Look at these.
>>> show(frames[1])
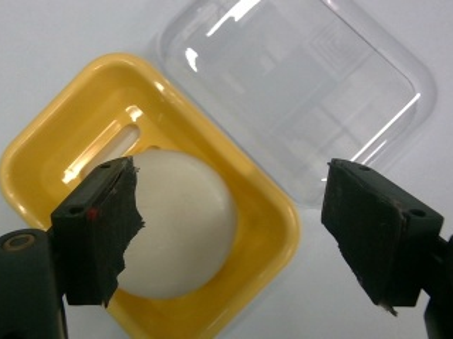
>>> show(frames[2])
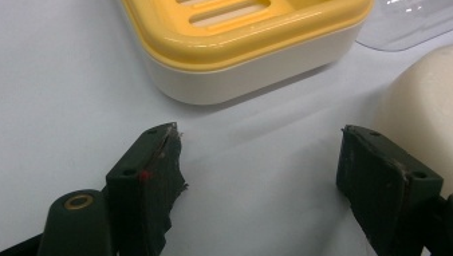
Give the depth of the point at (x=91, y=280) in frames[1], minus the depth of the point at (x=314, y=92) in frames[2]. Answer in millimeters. -62 mm
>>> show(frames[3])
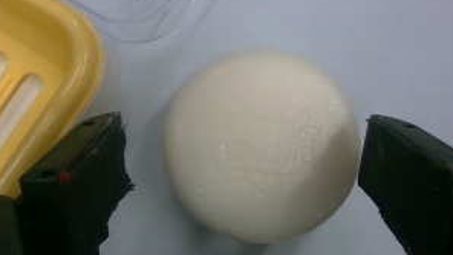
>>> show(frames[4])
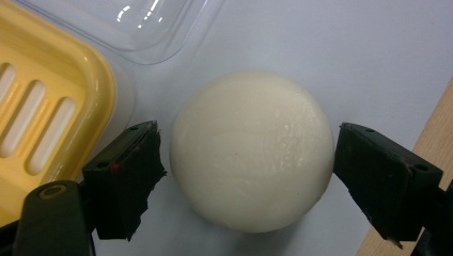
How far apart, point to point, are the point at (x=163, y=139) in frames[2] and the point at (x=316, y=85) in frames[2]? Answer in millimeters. around 80 mm
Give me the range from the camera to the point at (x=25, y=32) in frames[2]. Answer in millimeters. around 151 mm
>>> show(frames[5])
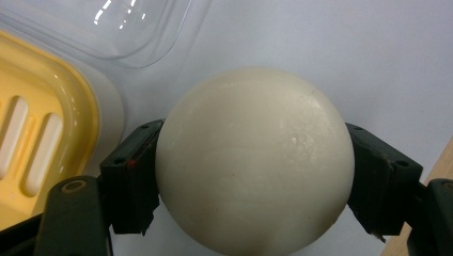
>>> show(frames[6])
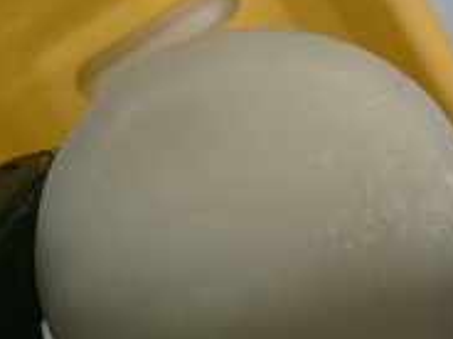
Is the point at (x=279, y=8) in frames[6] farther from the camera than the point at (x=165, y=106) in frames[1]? no
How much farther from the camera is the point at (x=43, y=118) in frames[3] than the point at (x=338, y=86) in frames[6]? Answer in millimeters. 31 mm
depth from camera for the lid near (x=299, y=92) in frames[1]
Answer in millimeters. around 177 mm
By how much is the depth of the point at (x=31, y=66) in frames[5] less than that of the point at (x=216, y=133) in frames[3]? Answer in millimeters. 29 mm
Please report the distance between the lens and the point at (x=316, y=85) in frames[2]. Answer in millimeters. around 133 mm
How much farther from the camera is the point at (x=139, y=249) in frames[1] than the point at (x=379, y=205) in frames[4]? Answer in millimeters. 54 mm
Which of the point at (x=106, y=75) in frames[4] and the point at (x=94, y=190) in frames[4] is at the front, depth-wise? the point at (x=94, y=190) in frames[4]
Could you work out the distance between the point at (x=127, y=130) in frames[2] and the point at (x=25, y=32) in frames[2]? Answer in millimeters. around 85 mm
